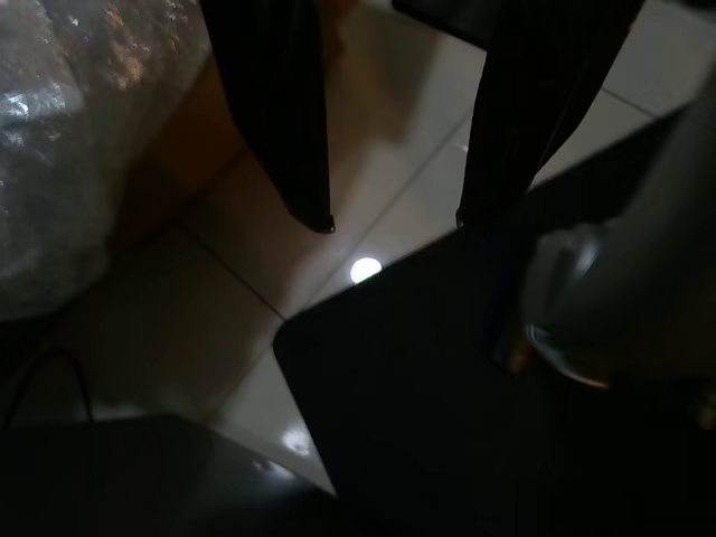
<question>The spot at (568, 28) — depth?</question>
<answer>6.1 cm.</answer>
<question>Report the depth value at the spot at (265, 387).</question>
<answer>68.1 cm.</answer>
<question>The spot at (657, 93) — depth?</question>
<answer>63.4 cm.</answer>
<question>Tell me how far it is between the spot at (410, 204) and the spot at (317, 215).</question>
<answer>59.4 cm.</answer>
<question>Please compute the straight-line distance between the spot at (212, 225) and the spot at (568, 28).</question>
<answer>74.2 cm.</answer>
